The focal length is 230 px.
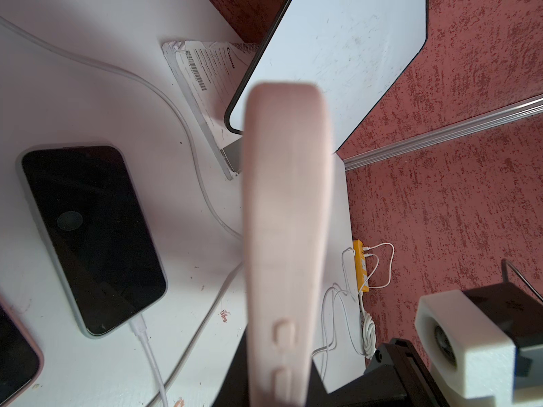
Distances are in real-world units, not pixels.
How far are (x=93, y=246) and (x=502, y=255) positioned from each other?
2.885 ft

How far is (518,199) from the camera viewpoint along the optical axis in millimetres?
619

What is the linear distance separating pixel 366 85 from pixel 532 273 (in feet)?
2.02

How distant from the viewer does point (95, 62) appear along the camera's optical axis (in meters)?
0.23

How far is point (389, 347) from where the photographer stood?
168mm

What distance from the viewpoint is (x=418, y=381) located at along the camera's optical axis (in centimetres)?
14.8

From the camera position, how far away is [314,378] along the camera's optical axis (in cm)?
6.5

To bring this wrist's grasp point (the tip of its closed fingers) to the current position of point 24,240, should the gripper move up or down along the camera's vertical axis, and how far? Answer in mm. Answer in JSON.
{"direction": "up", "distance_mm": 24}

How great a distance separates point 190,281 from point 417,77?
26.70 inches

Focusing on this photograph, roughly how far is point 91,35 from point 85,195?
0.16m

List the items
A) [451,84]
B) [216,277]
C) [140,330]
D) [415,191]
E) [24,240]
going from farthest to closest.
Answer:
[415,191]
[451,84]
[216,277]
[140,330]
[24,240]

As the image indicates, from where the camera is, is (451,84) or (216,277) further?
(451,84)

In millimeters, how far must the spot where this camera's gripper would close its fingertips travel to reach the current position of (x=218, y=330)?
225

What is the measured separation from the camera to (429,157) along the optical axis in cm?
77.7

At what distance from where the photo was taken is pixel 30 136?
7.05 inches

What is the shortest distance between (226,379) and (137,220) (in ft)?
0.65

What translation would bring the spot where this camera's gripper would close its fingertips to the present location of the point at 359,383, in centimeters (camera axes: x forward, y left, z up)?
(5.1, -5.6, -5.8)

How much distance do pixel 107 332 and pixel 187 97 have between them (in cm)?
26.5

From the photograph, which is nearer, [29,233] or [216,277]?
[29,233]

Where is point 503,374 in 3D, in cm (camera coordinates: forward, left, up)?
(9.2, -9.4, -6.5)

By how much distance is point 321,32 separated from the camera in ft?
0.91

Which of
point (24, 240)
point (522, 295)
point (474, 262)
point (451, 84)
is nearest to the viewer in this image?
point (522, 295)

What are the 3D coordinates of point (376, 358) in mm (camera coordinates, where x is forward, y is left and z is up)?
(174, -80, -111)

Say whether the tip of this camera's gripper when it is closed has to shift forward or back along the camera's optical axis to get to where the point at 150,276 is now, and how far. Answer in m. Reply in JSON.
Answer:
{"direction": "forward", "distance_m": 0.128}

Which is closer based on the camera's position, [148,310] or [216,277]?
[148,310]

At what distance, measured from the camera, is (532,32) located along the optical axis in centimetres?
46.9

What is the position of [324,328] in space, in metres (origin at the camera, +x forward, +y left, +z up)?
(0.508, -0.119, -0.259)
